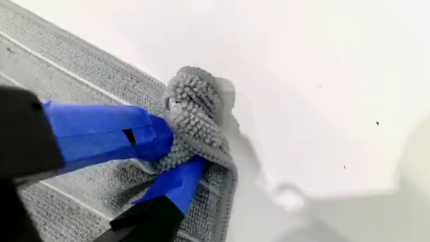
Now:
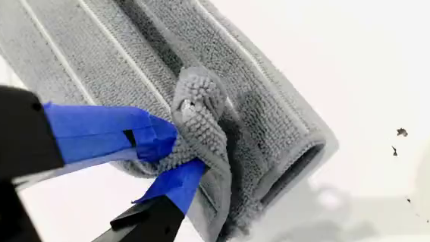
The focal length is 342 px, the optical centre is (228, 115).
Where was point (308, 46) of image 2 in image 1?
out of view
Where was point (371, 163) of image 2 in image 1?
out of view
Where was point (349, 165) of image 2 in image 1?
out of view
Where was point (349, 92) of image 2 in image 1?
out of view
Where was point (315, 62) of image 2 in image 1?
out of view
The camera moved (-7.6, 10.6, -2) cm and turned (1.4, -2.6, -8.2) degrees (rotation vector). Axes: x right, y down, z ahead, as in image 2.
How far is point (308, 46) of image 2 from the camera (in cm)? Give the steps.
Same point in image 1: out of view, so can't triangulate
Depth: about 15.4 cm
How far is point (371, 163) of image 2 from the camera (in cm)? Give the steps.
Same point in image 1: out of view, so can't triangulate
Depth: about 14.6 cm
